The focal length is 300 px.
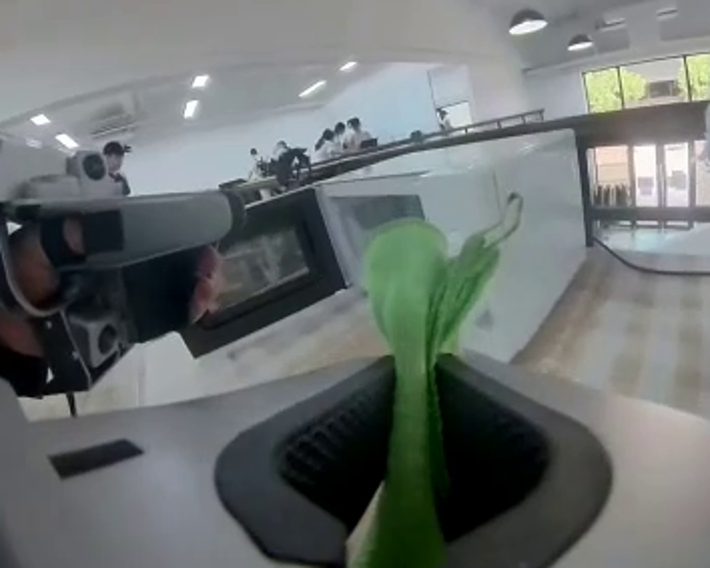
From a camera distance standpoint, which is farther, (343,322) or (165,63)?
(165,63)

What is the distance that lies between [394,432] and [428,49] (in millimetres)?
4513

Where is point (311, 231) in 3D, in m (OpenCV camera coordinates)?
(-0.091, -0.105, 0.628)

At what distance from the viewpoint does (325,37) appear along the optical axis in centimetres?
260.1

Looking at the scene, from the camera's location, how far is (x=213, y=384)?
0.534m

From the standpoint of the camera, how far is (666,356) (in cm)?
24.9

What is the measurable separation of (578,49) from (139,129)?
7280 millimetres

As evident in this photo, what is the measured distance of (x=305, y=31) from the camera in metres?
2.486

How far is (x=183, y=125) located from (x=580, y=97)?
269.15 inches

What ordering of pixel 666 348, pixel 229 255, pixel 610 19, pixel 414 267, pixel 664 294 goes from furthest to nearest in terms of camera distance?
pixel 610 19 → pixel 229 255 → pixel 664 294 → pixel 666 348 → pixel 414 267

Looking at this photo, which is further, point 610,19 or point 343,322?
point 610,19

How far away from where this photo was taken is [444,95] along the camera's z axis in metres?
4.217

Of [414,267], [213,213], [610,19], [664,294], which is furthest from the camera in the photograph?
[610,19]

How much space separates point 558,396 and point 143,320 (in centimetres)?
22.0

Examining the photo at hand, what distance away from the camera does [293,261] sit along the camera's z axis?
2.081ft

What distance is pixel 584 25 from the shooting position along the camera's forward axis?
10.241 feet

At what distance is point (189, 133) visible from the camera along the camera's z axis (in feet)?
11.546

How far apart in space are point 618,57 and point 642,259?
6.415 metres

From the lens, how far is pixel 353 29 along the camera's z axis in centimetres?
268.1

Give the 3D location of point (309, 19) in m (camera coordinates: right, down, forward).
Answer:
(-0.612, -2.697, 2.438)

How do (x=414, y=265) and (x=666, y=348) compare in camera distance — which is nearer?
(x=414, y=265)

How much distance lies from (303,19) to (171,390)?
3.438 m

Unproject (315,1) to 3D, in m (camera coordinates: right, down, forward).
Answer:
(-0.574, -2.924, 2.372)
